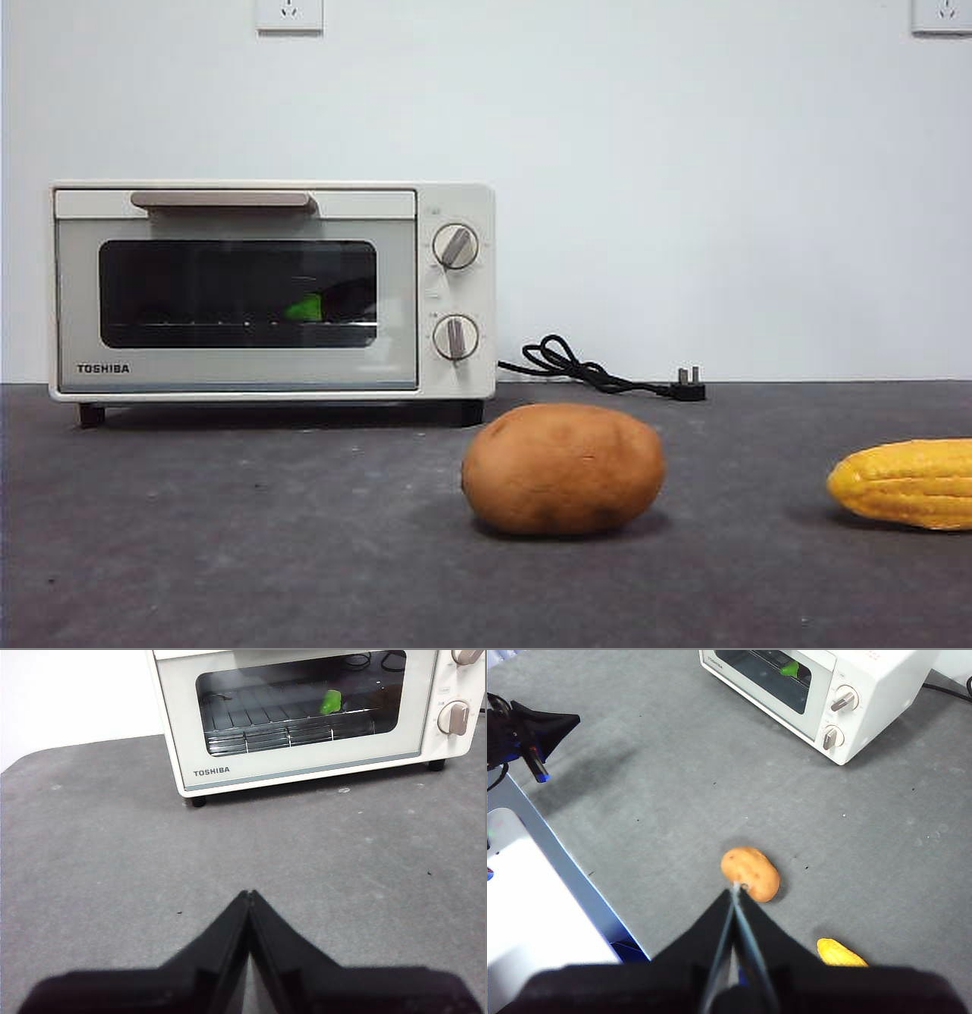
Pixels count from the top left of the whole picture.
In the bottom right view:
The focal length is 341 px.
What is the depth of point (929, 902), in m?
0.497
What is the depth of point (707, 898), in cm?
50.0
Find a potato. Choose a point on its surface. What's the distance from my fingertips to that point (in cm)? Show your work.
Where the fingertips would meet: pixel (735, 896), depth: about 13.4 cm
Potato: pixel (751, 873), depth: about 46.4 cm
Forward = object depth - fingertip depth = 46.4 - 13.4 = 33.0 cm
Right of the fingertips: about 2.2 cm
Down from the fingertips: about 3.2 cm
Total distance = sqrt(forward^2 + right^2 + down^2) = sqrt(33.0^2 + 2.2^2 + 3.2^2) = 33.2 cm
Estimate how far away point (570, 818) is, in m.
0.562
